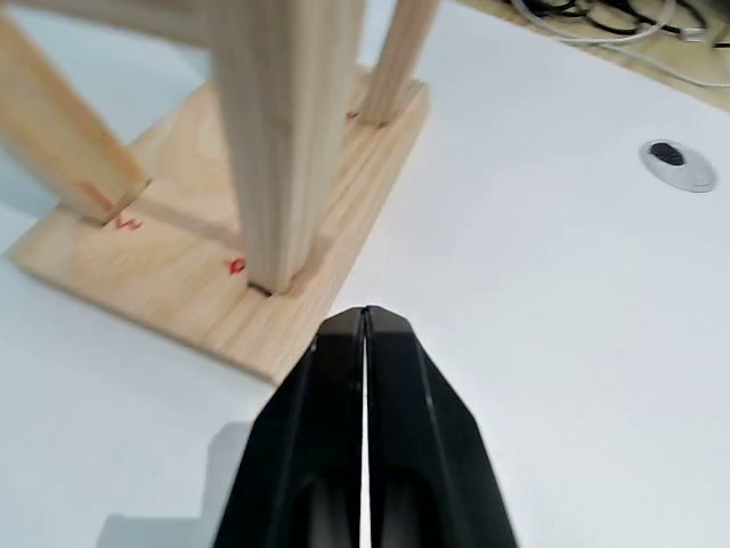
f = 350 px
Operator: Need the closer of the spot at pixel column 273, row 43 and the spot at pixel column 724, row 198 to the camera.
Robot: the spot at pixel column 273, row 43
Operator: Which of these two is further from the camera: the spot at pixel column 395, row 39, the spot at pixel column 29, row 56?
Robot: the spot at pixel column 395, row 39
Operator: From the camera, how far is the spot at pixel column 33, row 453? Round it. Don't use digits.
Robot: fourteen centimetres
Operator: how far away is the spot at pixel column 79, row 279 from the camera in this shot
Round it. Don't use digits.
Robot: fourteen centimetres
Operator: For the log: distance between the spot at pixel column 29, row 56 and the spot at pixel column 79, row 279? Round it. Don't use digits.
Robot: eight centimetres
